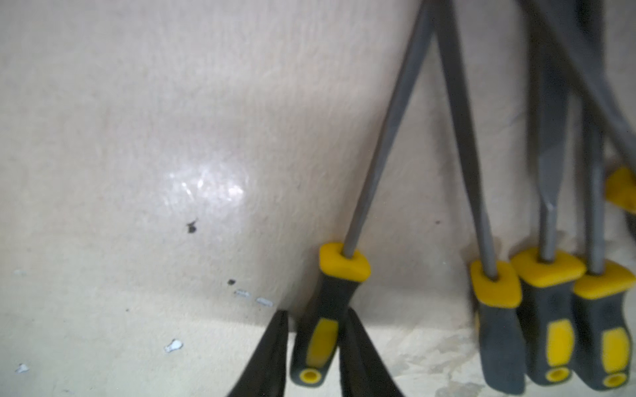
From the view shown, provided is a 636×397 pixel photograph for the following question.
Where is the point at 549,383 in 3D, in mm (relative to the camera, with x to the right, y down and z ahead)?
(94, 70, 89)

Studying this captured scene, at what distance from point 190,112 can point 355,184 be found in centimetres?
5.1

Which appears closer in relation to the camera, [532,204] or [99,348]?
[532,204]

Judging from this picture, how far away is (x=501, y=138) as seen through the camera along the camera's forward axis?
0.064m

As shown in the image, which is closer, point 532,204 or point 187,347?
point 532,204

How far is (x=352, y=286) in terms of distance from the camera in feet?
0.254

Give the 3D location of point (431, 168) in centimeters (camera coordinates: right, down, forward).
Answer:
(3.6, -0.8, 6.8)

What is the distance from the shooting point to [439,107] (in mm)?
61

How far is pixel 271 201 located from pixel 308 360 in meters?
0.061

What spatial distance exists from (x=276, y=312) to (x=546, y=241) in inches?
3.85

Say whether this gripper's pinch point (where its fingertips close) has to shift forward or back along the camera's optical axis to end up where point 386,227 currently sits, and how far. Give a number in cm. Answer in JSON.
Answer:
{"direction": "back", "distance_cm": 1.8}

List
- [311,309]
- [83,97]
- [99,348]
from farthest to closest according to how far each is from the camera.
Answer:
[99,348] > [311,309] > [83,97]

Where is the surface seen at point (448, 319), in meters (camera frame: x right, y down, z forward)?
(0.058, 0.050, 0.097)

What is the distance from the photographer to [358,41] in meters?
0.055

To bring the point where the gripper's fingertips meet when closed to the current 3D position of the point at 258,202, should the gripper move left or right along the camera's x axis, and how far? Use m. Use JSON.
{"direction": "left", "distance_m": 0.019}

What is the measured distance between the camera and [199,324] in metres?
0.097

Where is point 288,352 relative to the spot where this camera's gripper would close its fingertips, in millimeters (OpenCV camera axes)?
(-13, 17, 8)

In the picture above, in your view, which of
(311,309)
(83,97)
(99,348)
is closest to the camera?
(83,97)

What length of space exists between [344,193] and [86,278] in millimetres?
103

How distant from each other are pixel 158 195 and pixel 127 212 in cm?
1.3

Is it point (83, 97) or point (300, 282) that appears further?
point (300, 282)

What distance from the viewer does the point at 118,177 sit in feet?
0.226

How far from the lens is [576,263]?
0.237 feet

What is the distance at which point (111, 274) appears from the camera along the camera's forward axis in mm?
85

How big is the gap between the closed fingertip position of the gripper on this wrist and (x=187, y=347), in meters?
0.062

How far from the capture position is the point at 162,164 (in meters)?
0.067
